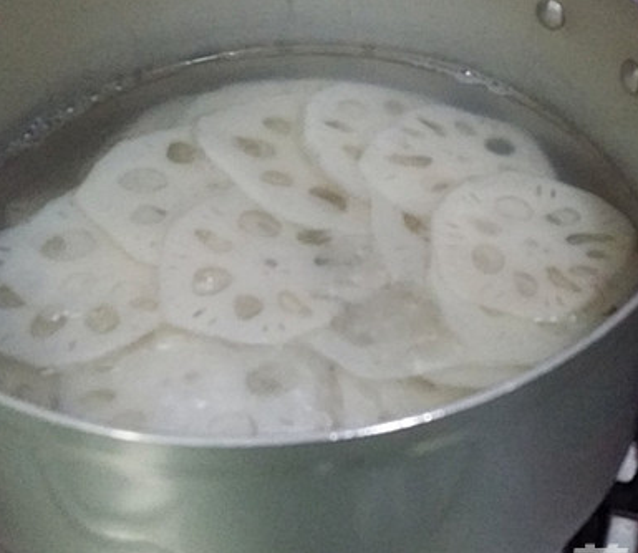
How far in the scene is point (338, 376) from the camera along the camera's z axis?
0.49 meters

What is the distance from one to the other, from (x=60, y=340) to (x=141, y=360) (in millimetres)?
46

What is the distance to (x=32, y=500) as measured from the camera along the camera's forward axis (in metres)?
0.40

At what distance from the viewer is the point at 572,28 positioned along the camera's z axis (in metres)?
0.57

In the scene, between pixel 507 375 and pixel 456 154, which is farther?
pixel 456 154

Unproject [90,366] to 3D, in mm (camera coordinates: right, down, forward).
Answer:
(-105, 41, 508)

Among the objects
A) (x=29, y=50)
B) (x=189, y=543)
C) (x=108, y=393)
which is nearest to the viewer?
(x=189, y=543)

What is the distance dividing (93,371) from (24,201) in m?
0.15

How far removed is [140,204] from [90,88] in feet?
0.38

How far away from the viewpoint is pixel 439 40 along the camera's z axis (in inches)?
26.0

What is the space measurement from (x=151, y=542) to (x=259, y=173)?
0.85 ft

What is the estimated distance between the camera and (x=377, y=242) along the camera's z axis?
56 cm

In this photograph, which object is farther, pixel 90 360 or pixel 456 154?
pixel 456 154

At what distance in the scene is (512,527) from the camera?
42cm

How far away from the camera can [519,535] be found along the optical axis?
16.7 inches

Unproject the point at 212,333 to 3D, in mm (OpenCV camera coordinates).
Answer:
(-48, 26, 503)

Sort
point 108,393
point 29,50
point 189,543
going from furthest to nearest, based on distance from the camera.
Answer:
1. point 29,50
2. point 108,393
3. point 189,543

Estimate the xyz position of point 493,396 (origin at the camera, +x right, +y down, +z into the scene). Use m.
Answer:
(0.05, 0.04, 0.33)

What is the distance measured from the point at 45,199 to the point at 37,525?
242 millimetres

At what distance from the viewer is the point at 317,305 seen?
523 mm

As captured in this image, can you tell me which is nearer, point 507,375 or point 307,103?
point 507,375

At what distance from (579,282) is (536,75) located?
158mm

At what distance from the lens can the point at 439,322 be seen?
1.69ft
